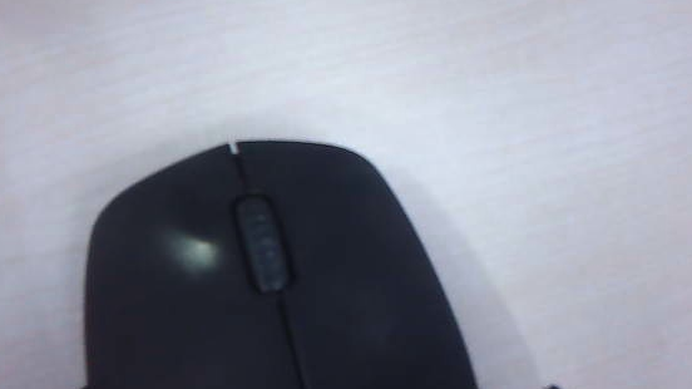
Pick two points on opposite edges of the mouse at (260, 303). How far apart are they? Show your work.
Physical span ≈ 6.3 cm
Edge pixels: (85, 303), (448, 303)
Span in pixels = 448 - 85 = 363 px
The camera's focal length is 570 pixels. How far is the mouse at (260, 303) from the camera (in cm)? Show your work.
Distance from the camera = focal length · physical span / span in pixels = 570 · 6.3 / 363 = 9.9 cm
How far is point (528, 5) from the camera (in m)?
0.164
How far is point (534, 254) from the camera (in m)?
0.139
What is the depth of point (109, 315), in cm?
9.2
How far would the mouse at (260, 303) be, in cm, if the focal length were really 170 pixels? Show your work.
Distance from the camera = focal length · physical span / span in pixels = 170 · 6.3 / 363 = 3.0 cm
